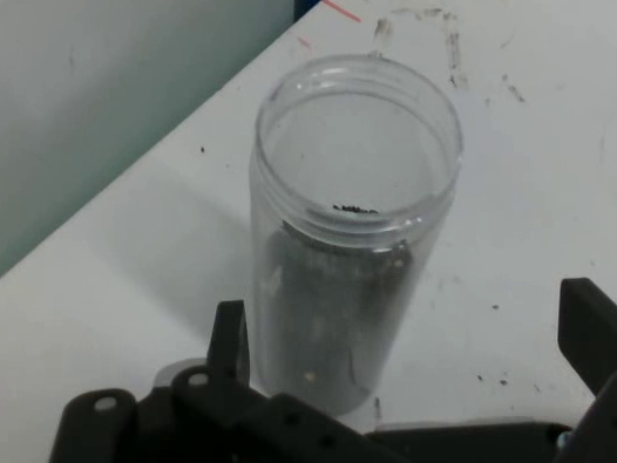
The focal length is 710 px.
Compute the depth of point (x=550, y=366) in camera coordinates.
I'd estimate 36.3 centimeters.
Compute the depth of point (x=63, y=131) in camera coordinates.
I'd estimate 55.7 centimeters.
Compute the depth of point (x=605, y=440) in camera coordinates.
I'd estimate 10.5 centimeters.
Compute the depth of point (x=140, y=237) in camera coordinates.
I'd estimate 38.9 centimeters.
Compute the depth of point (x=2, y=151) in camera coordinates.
I'd estimate 51.4 centimeters.
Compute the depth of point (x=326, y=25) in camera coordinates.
I'd estimate 48.0 centimeters.
